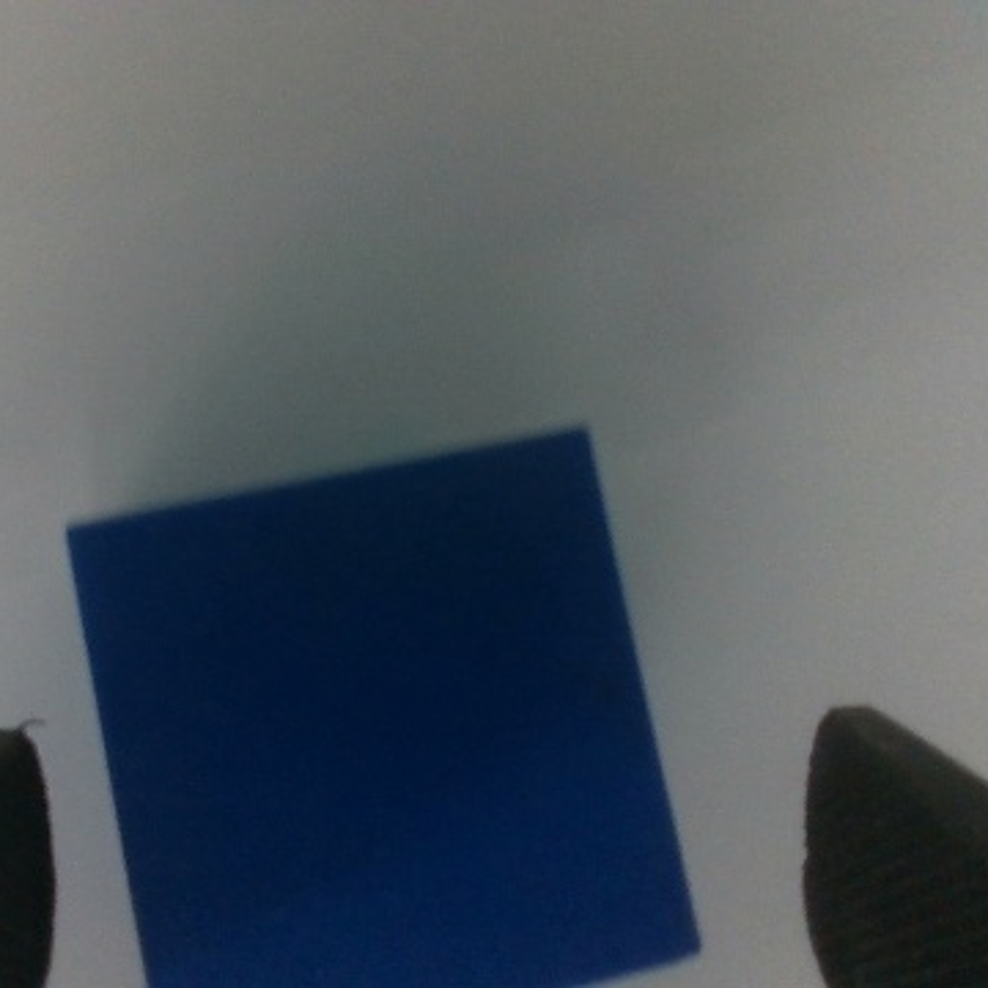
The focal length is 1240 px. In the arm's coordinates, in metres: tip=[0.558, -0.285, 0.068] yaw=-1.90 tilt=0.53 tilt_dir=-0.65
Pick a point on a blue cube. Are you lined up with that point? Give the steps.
Blue cube: pixel (393, 810)
Going straight down, the gripper lands at: (398, 777)
Offset right in the picture ~ -0.001 m
Offset up in the picture ~ -0.003 m
Picture right, in the arm's axes = (cos(yaw), sin(yaw)) = (cos(-1.90), sin(-1.90)) = (-0.323, -0.946)
Picture up, in the arm's axes = (-sin(yaw), cos(yaw)) = (0.946, -0.323)
Move = offset right * picture right + offset up * picture up = -0.001 * (-0.323, -0.946) + (-0.003) * (0.946, -0.323) = (-0.003, 0.002) m
New position = tip + move = (0.558, -0.285) + (-0.003, 0.002) = (0.555, -0.283) m
Distance to move = sqrt((-0.003)**2 + 0.002**2) = 0.004 m
Lined up (within 0.02 m)? 0.004 < 0.02, so yes
